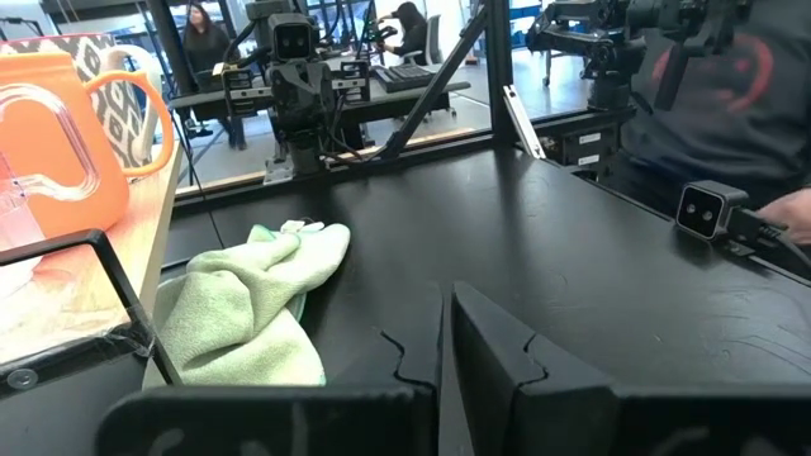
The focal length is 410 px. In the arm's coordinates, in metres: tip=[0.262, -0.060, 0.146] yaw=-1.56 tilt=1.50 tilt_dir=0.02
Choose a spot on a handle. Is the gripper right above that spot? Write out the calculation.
Handle: pixel (136, 77)
Spot straight below the gripper: below the picture
Error right in the picture ≈ -0.160 m
Error up in the picture ≈ 0.158 m
Picture right, in the arm's axes = (cos(yaw), sin(yaw)) = (cos(-1.56), sin(-1.56)) = (0.011, -1.000)
Picture up, in the arm's axes = (-sin(yaw), cos(yaw)) = (1.000, 0.011)
Move = error right · picture right + error up · picture up = -0.160 · (0.011, -1.000) + 0.158 · (1.000, 0.011) = (0.156, 0.162) m
Target = tip + move = (0.262, -0.060) + (0.156, 0.162) = (0.418, 0.102) m
Length of the move = √(0.156² + 0.162²) = 0.225 m
Lined up (within 0.02 m)? 0.225 ≥ 0.02, so no
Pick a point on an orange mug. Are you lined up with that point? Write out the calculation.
Orange mug: pixel (55, 143)
Spot straight below the gripper: below the picture
Error right in the picture ≈ -0.145 m
Error up in the picture ≈ 0.068 m
Picture right, in the arm's axes = (cos(yaw), sin(yaw)) = (cos(-1.56), sin(-1.56)) = (0.011, -1.000)
Picture up, in the arm's axes = (-sin(yaw), cos(yaw)) = (1.000, 0.011)
Move = error right · picture right + error up · picture up = -0.145 · (0.011, -1.000) + 0.068 · (1.000, 0.011) = (0.066, 0.146) m
Target = tip + move = (0.262, -0.060) + (0.066, 0.146) = (0.328, 0.086) m
Length of the move = √(0.066² + 0.146²) = 0.160 m
Lined up (within 0.02 m)? 0.160 ≥ 0.02, so no
